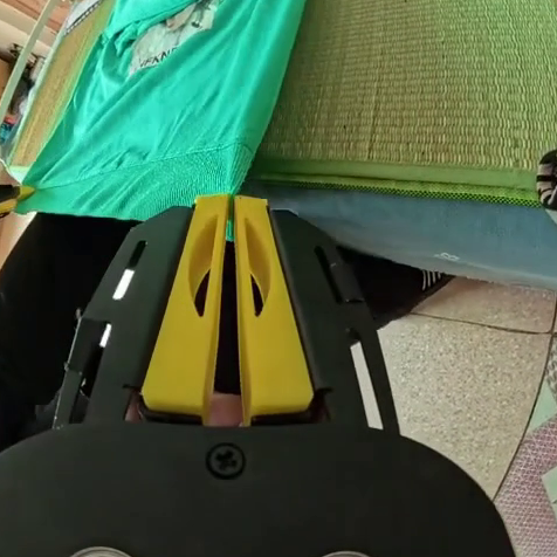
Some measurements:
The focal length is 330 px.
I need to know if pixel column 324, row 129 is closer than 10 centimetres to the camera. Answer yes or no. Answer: No
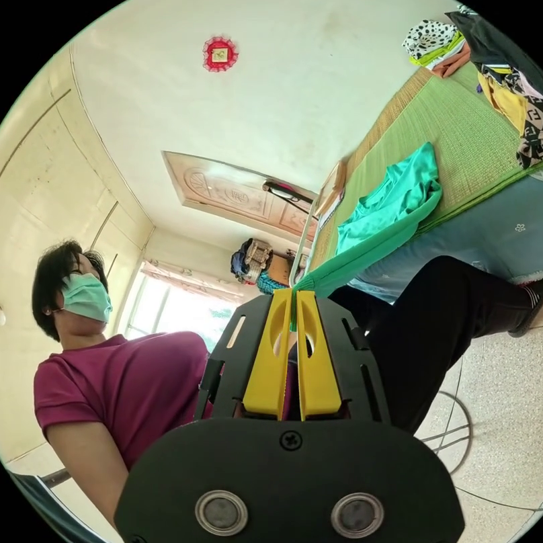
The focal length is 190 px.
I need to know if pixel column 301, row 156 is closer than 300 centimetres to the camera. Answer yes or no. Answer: Yes
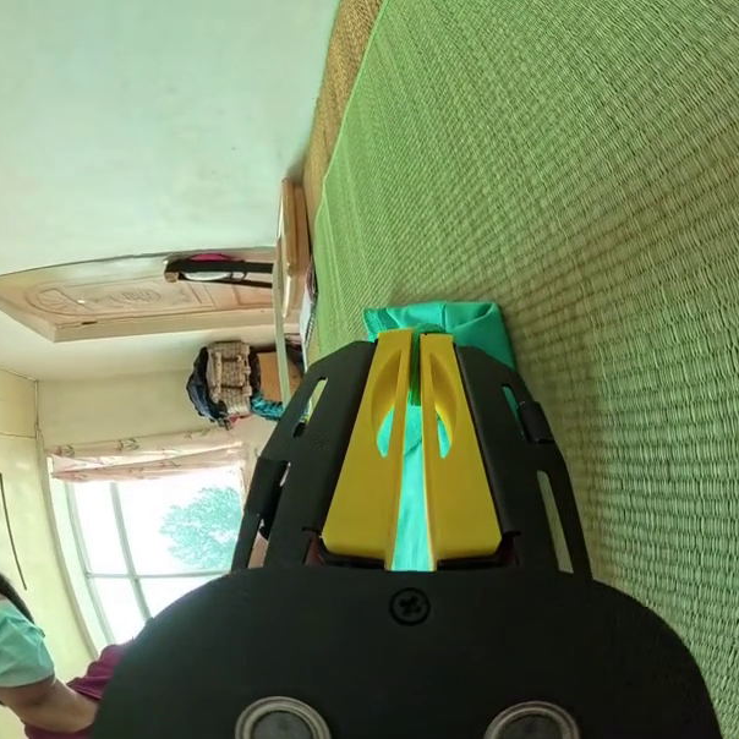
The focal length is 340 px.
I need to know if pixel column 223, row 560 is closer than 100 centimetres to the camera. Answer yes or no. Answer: No
